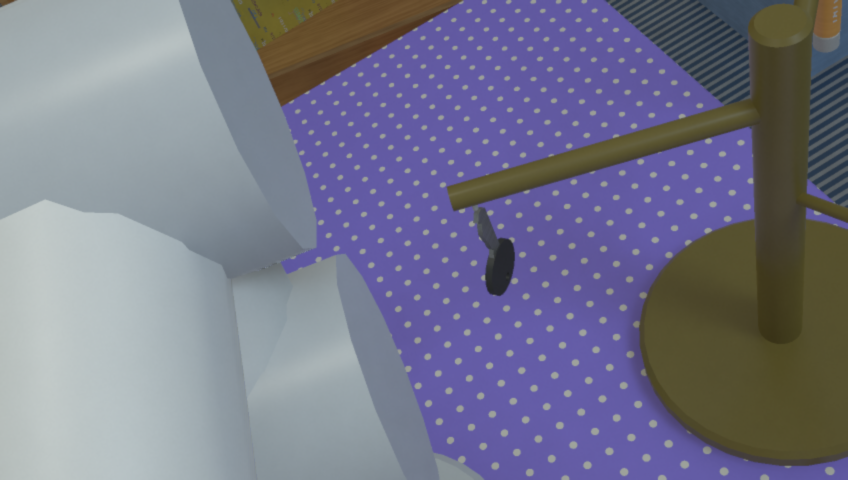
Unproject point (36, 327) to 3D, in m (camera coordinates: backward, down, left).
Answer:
(-0.239, 0.021, 0.093)

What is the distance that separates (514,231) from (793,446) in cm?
21.0

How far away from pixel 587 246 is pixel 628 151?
0.212 metres

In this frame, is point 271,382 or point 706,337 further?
point 706,337

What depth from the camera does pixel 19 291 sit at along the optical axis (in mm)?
243

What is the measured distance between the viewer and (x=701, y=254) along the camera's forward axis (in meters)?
0.546

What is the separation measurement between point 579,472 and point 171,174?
0.326m

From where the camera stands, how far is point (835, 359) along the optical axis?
1.609 ft

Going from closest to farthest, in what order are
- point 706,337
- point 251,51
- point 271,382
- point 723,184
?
point 271,382, point 251,51, point 706,337, point 723,184

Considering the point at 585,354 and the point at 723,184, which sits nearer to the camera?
the point at 585,354

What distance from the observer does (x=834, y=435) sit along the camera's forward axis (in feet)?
1.539

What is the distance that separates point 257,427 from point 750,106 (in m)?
0.218

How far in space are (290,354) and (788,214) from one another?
0.229 m

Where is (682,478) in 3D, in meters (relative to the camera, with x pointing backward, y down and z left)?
(-0.492, 0.119, -0.128)

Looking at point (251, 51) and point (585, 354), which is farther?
point (585, 354)

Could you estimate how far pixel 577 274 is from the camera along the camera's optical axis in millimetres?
578

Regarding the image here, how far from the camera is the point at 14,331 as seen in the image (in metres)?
0.239

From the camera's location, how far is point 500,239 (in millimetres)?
427

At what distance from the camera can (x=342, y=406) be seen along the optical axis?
297 millimetres

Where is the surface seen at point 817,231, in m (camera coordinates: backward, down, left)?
(-0.534, -0.005, -0.212)

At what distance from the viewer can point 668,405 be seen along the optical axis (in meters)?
0.504

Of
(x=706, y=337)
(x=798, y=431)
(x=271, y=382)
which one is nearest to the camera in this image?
(x=271, y=382)

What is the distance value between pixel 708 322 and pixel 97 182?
1.188 feet
